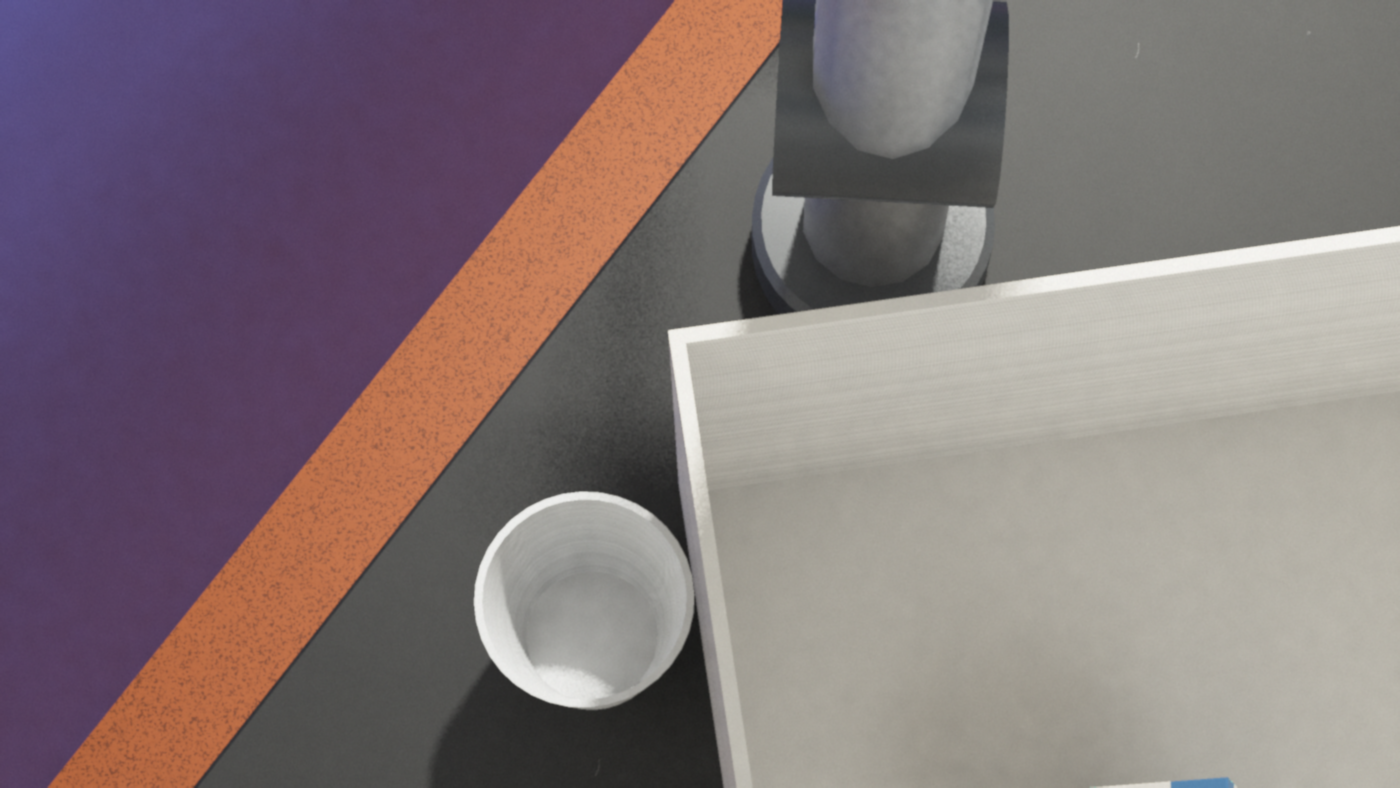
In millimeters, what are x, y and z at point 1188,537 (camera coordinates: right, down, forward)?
(203, 60, 1353)

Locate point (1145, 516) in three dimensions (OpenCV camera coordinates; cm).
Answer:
(18.6, 5.1, 135.6)

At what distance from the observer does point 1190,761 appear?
4.356 ft

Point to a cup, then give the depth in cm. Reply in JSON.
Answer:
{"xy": [584, 600], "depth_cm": 134.8}

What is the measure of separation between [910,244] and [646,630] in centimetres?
19.4

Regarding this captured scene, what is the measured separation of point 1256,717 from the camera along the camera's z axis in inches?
52.45

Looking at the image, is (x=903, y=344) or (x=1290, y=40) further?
(x=1290, y=40)

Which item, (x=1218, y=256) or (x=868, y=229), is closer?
(x=1218, y=256)

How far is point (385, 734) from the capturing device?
1.337 metres

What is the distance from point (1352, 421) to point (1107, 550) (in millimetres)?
119

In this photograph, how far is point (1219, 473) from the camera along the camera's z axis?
136.1 cm

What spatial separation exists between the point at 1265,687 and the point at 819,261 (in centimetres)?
25.4

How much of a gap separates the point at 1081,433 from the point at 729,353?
241mm

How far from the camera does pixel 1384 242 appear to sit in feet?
3.805

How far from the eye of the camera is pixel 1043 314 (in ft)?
3.882

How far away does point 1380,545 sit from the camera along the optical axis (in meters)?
1.352

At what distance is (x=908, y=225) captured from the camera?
128.2cm

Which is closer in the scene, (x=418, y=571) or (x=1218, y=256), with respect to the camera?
(x=1218, y=256)
